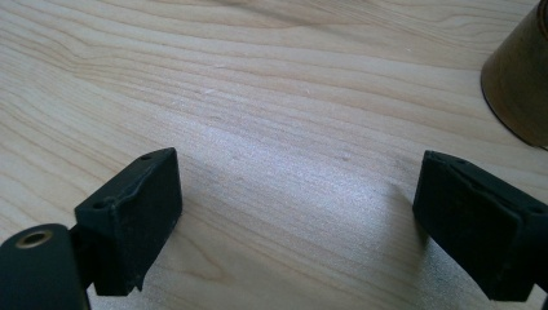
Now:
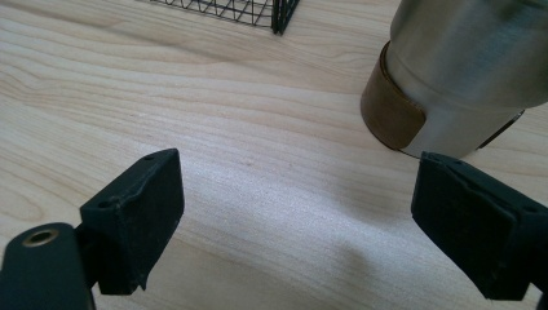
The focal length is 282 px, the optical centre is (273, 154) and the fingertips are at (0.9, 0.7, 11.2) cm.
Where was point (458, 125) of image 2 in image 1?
out of view
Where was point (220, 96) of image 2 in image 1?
[300, 69]
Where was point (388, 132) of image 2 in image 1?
[533, 123]
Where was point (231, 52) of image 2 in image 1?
[309, 14]
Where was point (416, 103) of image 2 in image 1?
out of view
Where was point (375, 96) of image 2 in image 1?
[522, 74]
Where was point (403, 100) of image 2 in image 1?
out of view
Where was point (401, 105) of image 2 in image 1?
out of view
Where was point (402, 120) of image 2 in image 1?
out of view
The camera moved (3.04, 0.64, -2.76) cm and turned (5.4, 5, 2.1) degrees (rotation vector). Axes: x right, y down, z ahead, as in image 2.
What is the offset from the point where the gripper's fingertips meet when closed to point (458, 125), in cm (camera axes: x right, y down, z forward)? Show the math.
Match in image 1: out of view, so can't triangulate
Estimated depth ≈ 11.9 cm
Right of the camera = (x - centre x) * depth / focal length = (458 - 273) * 11.9 / 282 = 7.8 cm
Down from the camera = (y - centre y) * depth / focal length = (125 - 154) * 11.9 / 282 = -1.2 cm
Offset = (right, down, depth) - fingertips = (7.8, -1.2, 11.9) - (0.9, 0.7, 11.2) = (6.9, -1.9, 0.7) cm
Would closing now pinch that exact spot? no
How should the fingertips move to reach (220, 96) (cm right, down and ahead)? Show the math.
Match in image 1: (300, 69)
Lens distortion: small
Without the rotation = (300, 69) rotated by (-5.4, -5, -2.1) degrees = (272, 97)
Parallax in x = 272 - 220 = 52 px
Pixels from centre = 272 - 273 = -1 px
Depth = (focal length * move right - pixels from centre * move ahead) / parallax = (282 * 3.04 - (-1) * (-2.76)) / 52 = (857.28 - 2.76) / 52 = 854.52 / 52 = 16.4 cm
Right of the camera = (x - centre x) * depth / focal length = (220 - 273) * 16.4 / 282 = -3.1 cm
Down from the camera = (y - centre y) * depth / focal length = (96 - 154) * 16.4 / 282 = -3.4 cm
Offset = (right, down, depth) - fingertips = (-3.1, -3.4, 16.4) - (0.9, 0.7, 11.2) = (-4.0, -4.1, 5.2) cm
Would closing now pinch that exact spot? no
